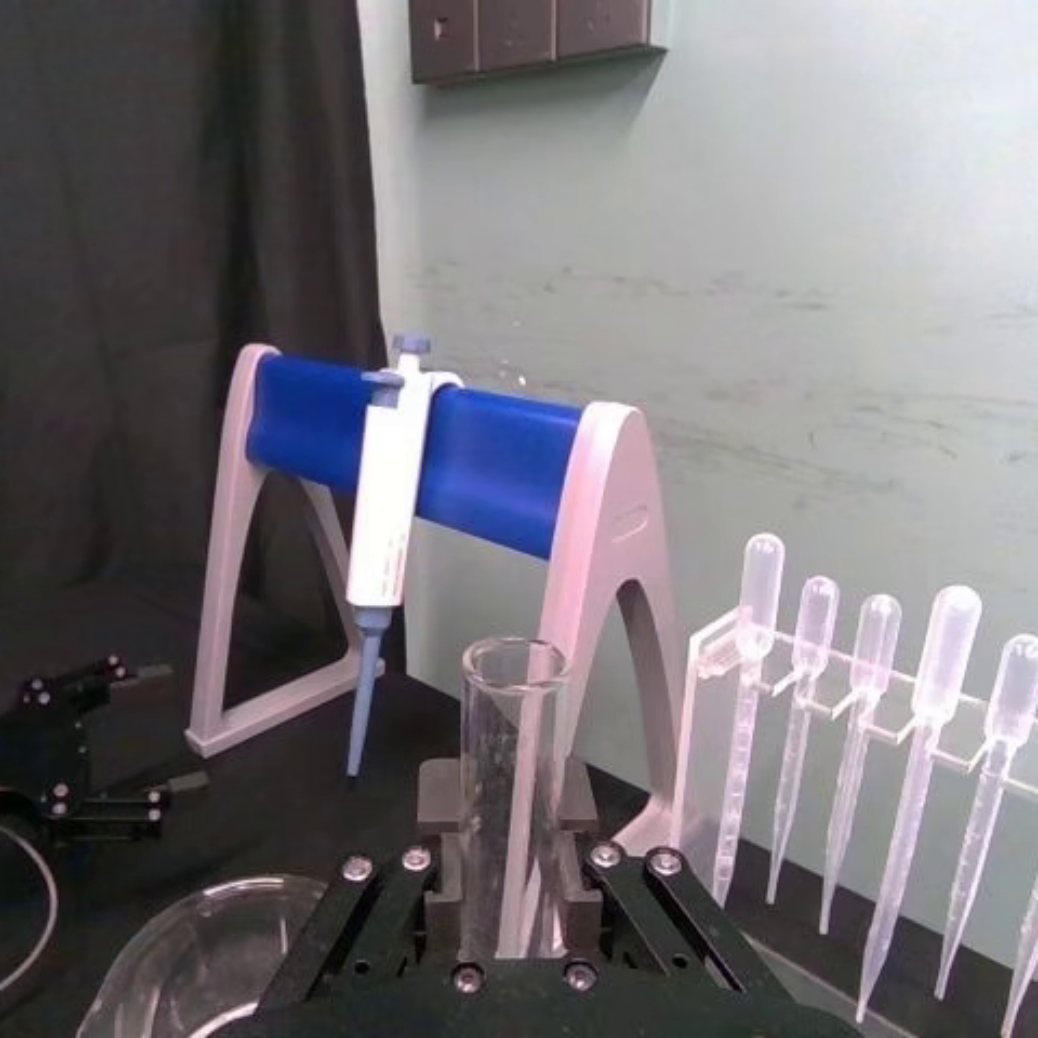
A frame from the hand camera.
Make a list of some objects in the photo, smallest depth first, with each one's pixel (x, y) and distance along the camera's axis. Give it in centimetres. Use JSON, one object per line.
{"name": "clear glass beaker", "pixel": [511, 764], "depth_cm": 12.2}
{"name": "clear plastic transfer pipette", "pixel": [954, 613], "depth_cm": 28.6}
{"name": "clear plastic transfer pipette", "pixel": [881, 615], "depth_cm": 30.5}
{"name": "clear plastic transfer pipette", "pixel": [820, 595], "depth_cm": 32.2}
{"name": "clear plastic transfer pipette", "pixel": [764, 556], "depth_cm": 33.6}
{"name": "white and blue micropipette", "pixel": [396, 416], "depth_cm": 41.4}

